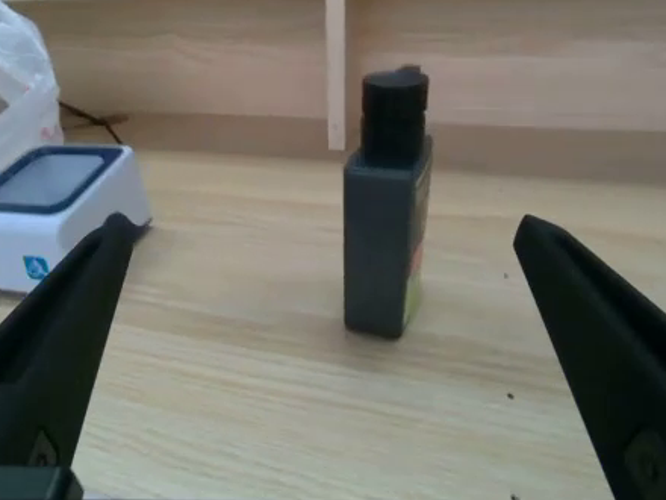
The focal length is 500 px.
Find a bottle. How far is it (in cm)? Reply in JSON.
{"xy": [391, 162], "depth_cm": 23.5}
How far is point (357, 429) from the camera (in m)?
0.240
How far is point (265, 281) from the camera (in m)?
0.340
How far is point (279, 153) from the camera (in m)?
0.525
